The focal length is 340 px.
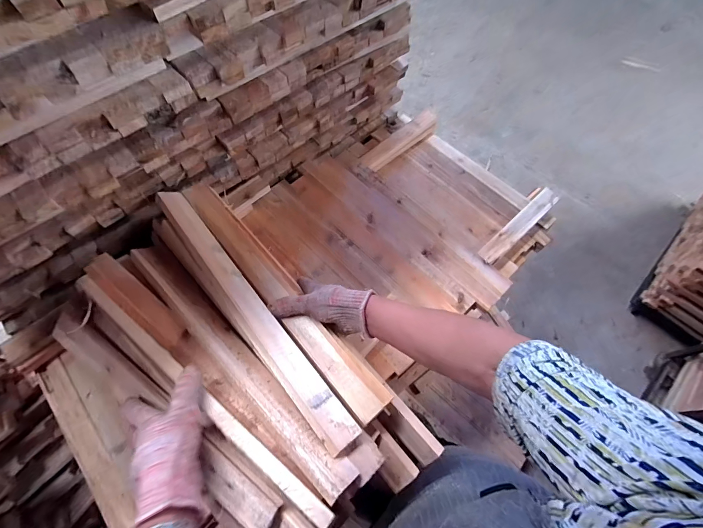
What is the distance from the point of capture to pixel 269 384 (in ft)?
1.391

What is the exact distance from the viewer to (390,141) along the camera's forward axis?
87.8 centimetres

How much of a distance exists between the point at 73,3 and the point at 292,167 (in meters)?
0.466

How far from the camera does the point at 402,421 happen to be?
1.600 feet

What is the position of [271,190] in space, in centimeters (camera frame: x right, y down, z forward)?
(-18.4, -16.8, 78.0)

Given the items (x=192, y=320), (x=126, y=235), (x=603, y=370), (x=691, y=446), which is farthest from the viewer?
(x=603, y=370)

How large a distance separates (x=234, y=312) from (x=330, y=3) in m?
0.559

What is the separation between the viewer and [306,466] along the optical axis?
0.359m

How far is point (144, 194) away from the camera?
0.595m

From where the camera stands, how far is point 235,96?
587 millimetres

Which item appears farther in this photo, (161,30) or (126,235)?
(126,235)

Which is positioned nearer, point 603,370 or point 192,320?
point 192,320

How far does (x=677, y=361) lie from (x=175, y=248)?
78.96 inches

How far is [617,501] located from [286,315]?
0.383 meters

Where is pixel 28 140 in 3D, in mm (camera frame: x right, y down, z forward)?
(-420, -160, 442)

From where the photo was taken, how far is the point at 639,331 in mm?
1762

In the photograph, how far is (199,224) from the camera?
1.839 ft

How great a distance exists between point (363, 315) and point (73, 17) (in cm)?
49.0

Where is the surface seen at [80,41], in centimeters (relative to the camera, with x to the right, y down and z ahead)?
(-34.5, -28.2, 43.2)

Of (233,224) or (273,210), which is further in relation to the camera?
(273,210)

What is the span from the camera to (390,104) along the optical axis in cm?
91.1

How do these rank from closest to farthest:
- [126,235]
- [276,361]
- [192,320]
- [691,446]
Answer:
[691,446], [276,361], [192,320], [126,235]

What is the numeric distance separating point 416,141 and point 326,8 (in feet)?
1.330
